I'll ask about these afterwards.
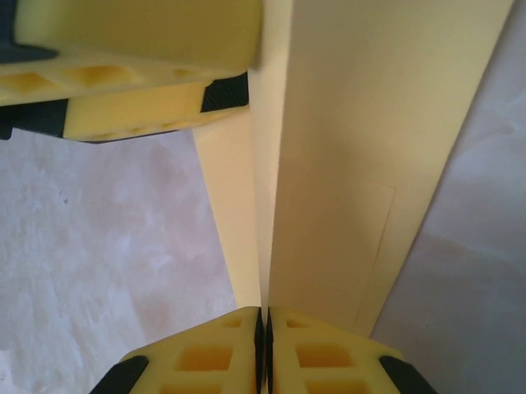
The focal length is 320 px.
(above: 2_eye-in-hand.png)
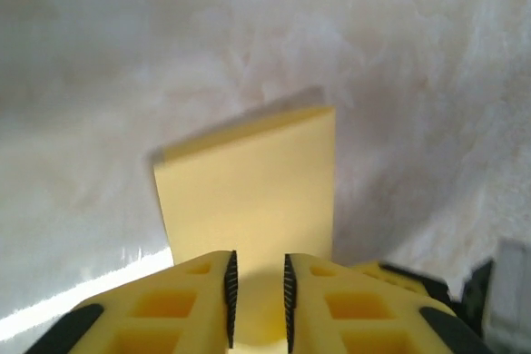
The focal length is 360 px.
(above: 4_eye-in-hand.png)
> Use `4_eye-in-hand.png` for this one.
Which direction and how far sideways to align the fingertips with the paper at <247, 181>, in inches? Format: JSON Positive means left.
{"left_in": 0.3}
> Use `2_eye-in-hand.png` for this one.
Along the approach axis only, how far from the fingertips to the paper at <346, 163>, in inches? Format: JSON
{"value_in": 0.6}
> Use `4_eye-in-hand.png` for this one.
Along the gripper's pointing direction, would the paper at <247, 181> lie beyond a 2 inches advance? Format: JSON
{"value": true}
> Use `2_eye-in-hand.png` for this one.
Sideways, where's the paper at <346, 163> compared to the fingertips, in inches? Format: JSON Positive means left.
{"left_in": -0.9}
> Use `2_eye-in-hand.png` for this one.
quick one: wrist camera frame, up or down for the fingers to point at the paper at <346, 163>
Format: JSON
{"value": "up"}
